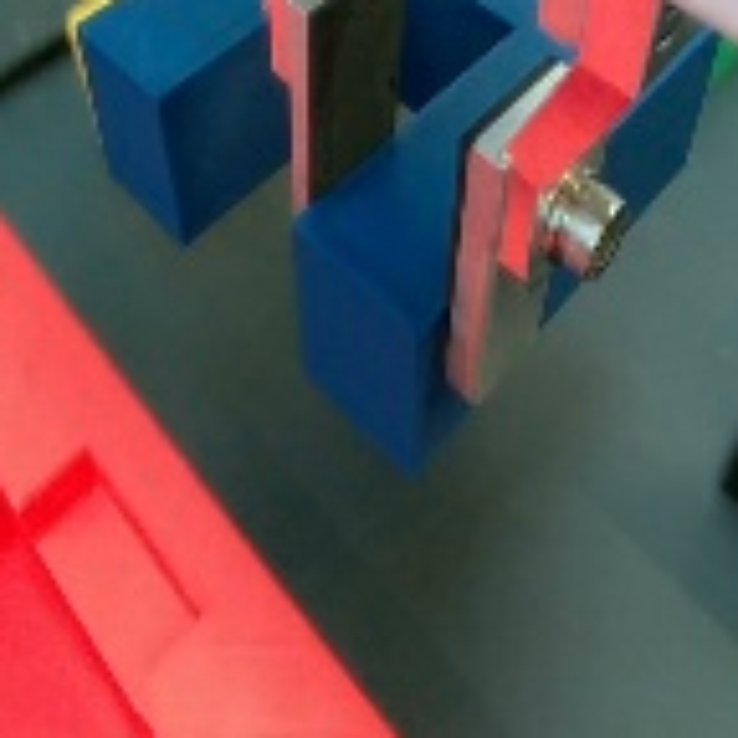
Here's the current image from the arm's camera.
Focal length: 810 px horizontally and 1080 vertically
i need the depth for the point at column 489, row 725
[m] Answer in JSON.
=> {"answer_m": 0.191}
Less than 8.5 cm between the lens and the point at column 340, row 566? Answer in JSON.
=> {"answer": false}
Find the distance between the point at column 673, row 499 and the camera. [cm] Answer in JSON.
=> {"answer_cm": 22.2}
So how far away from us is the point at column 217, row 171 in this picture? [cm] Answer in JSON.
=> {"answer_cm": 20.2}
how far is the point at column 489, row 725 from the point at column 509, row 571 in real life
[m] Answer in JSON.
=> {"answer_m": 0.033}
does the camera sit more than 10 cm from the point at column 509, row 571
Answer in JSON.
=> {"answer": true}
